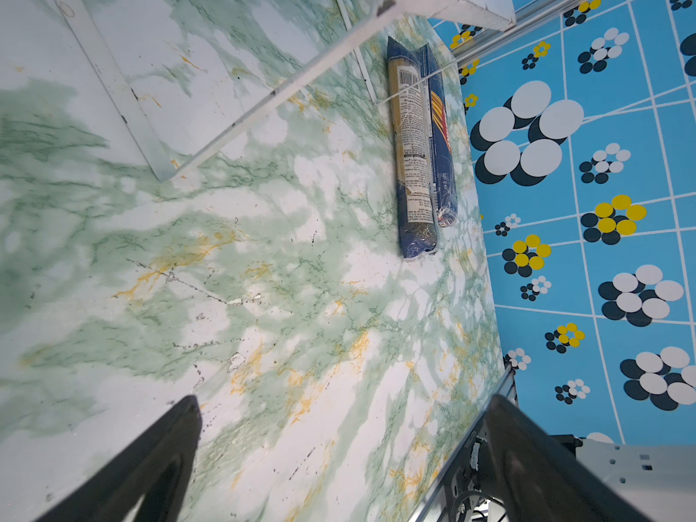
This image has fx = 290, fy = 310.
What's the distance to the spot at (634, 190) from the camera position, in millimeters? 568 mm
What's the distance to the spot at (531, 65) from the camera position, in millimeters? 653 mm
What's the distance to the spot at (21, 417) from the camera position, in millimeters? 121 mm
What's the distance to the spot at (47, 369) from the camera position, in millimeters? 127 mm
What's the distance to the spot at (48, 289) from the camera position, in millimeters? 129 mm
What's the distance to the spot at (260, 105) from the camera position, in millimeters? 105 mm
